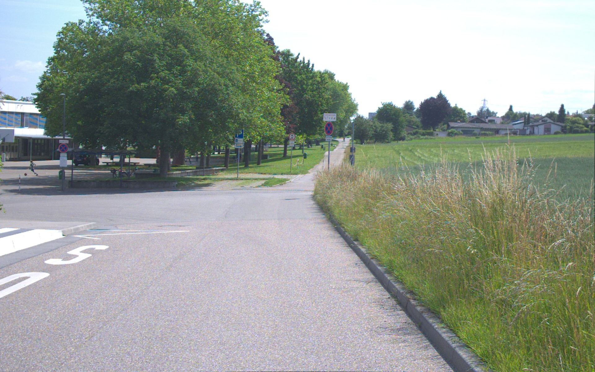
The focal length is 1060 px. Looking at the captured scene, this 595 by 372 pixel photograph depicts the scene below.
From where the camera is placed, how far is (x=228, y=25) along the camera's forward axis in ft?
259

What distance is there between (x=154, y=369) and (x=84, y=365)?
55 centimetres

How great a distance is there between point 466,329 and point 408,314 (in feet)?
7.92

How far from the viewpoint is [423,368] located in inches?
316

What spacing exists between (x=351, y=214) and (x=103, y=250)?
8108 millimetres

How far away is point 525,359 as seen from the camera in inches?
272

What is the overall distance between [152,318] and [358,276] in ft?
15.8

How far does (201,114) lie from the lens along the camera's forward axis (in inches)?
2566

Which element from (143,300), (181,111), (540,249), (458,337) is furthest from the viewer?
(181,111)

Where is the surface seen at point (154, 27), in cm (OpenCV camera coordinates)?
(-916, -1001, 6915)

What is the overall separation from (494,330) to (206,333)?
2875 millimetres

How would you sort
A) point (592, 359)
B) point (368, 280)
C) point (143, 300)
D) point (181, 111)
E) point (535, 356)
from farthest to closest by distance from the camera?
point (181, 111) → point (368, 280) → point (143, 300) → point (535, 356) → point (592, 359)

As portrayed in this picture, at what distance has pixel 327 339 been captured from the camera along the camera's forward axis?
9219mm

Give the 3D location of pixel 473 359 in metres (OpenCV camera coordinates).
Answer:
(1.31, 1.30, 7.83)

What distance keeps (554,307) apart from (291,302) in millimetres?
4971

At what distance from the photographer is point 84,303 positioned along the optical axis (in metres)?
11.6

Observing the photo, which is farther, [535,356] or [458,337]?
[458,337]

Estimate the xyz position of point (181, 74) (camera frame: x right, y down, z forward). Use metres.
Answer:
(-7.04, -6.63, 65.63)

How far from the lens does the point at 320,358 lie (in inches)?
332

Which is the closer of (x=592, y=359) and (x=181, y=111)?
(x=592, y=359)

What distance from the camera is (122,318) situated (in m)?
10.5

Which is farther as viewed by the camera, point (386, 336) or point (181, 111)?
point (181, 111)

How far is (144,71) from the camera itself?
6790 centimetres
